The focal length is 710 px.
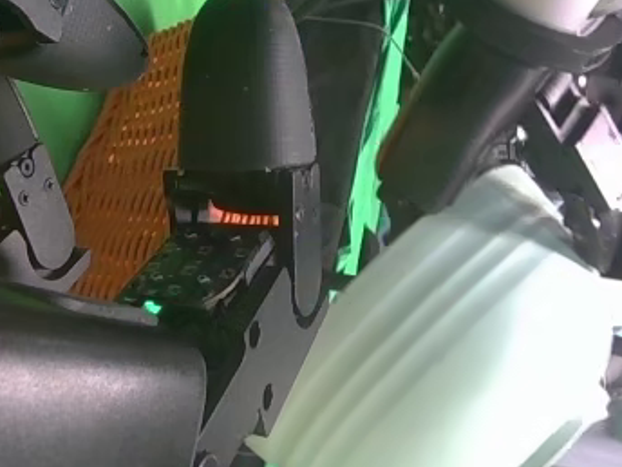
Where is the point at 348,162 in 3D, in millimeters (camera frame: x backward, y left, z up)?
(-1030, -51, 104)

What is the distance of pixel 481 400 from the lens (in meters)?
0.281

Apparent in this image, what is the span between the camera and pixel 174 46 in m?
0.382

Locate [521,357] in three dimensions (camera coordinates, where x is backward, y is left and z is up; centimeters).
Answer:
(-28.3, -7.9, -4.6)

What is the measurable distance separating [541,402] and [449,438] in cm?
3.9

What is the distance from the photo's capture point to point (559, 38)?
24.6 centimetres

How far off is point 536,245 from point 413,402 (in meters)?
0.079

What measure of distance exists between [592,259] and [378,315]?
9.4 cm

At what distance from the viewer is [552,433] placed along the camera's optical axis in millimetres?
303

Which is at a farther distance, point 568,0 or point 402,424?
point 402,424

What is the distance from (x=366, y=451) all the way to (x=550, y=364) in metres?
0.079

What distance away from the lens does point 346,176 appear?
1020mm

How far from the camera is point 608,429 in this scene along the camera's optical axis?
1.706 m

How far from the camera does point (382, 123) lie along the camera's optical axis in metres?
1.273

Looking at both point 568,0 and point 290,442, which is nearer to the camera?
point 568,0

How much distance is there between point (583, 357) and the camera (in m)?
0.297

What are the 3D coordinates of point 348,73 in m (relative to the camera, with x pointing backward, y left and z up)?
(-1.086, -0.055, 0.246)

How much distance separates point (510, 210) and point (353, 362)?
8.9 centimetres

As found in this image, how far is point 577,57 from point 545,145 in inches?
1.83

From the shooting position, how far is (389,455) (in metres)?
0.291
